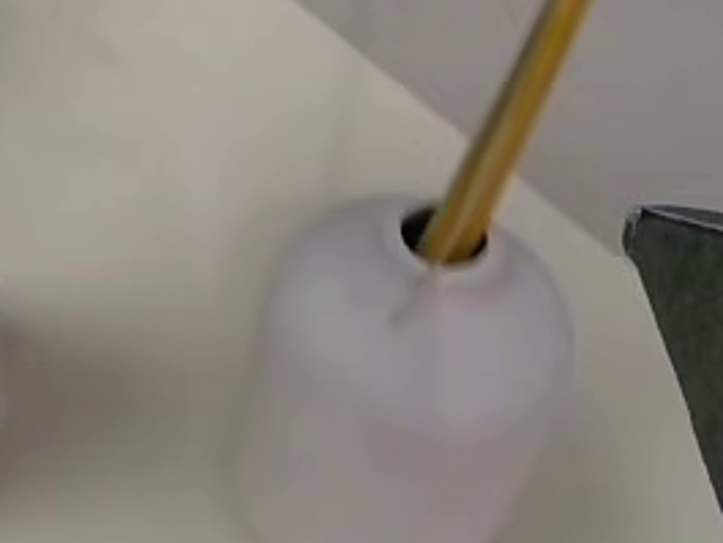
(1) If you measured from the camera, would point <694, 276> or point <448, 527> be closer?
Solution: point <694, 276>
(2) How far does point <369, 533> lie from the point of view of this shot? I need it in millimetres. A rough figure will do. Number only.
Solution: 246
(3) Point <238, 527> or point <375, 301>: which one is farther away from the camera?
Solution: point <238, 527>
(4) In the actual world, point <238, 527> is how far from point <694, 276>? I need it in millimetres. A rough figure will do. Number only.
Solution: 213
